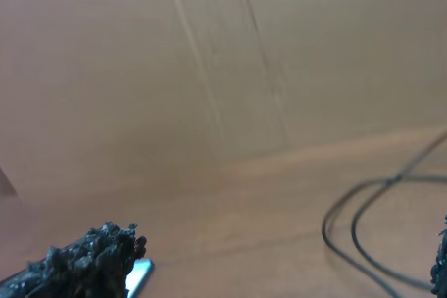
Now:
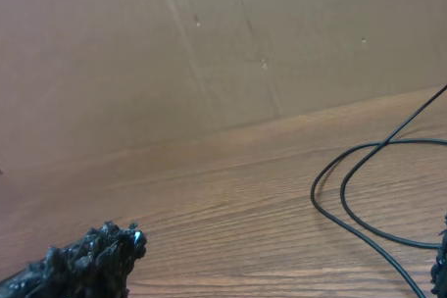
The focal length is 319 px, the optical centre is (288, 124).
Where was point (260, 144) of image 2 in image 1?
[271, 176]
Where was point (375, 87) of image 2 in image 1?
[386, 123]
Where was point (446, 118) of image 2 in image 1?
out of view
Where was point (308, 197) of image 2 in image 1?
[319, 233]
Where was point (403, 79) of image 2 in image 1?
[413, 116]
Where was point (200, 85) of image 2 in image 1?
[214, 116]
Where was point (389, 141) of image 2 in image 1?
[401, 178]
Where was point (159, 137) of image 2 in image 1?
[170, 165]
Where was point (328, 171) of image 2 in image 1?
[339, 206]
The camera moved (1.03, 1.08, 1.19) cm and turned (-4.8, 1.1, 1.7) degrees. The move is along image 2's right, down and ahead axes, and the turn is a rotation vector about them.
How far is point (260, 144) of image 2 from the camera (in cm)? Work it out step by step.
Match in image 1: (271, 176)
Lens distortion: small
Without the rotation = (271, 176) rotated by (4.8, -1.1, -1.7) degrees = (266, 149)
Disparity in x = 266 - 260 = 6 px, too small to triangulate
Depth by eye ≈ 58.1 cm
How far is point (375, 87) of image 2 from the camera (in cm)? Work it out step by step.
Match in image 1: (386, 123)
Lens distortion: small
Without the rotation = (386, 123) rotated by (4.8, -1.1, -1.7) degrees = (379, 93)
Disparity in y = 93 - 87 = 6 px, too small to triangulate
Depth by eye ≈ 60.6 cm
